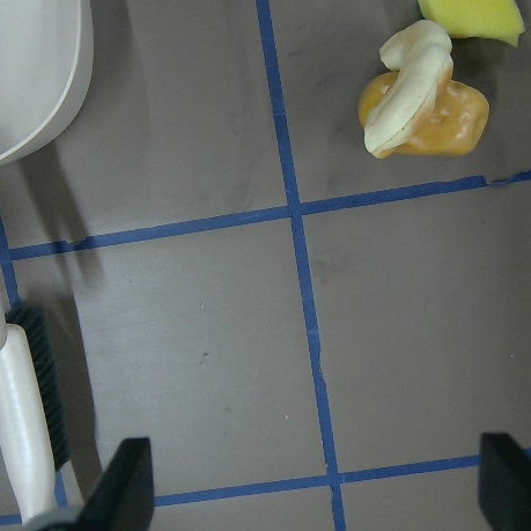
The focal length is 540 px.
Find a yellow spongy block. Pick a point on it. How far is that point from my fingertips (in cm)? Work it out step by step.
Where the fingertips would meet: at (314, 448), depth ≈ 16.0 cm
Yellow spongy block: at (470, 8), depth ≈ 37.6 cm
Ahead = object depth − fingertip depth = 37.6 − 16.0 = 21.6 cm
Right of the fingertips ≈ 12.6 cm
Down from the fingertips ≈ -23.1 cm
Distance = √(ahead² + right² + down²) = √(21.6² + 12.6² + (-23.1)²) = 34.0 cm
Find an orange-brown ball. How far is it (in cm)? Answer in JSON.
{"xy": [441, 120], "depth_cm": 36.8}
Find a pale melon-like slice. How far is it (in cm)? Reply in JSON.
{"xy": [412, 74], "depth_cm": 33.7}
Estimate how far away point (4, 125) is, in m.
0.426
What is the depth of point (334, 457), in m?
0.465
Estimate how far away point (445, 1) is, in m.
0.378
